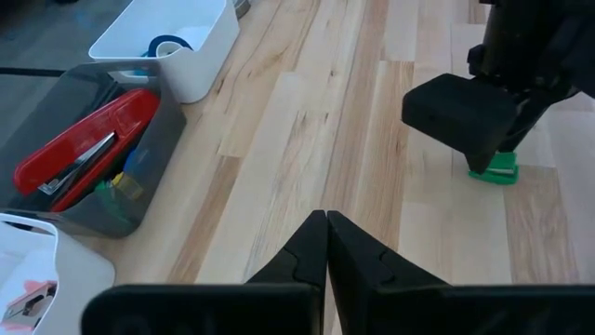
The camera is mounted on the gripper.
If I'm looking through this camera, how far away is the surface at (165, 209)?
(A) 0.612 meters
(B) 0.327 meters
B
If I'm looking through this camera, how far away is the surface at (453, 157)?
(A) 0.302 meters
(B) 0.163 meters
A
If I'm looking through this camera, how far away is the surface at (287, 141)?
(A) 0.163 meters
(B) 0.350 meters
B
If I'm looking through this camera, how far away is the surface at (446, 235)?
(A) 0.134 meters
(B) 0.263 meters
B
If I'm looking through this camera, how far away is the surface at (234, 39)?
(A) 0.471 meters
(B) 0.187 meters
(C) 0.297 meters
A
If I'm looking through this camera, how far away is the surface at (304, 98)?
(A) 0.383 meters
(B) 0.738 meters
A
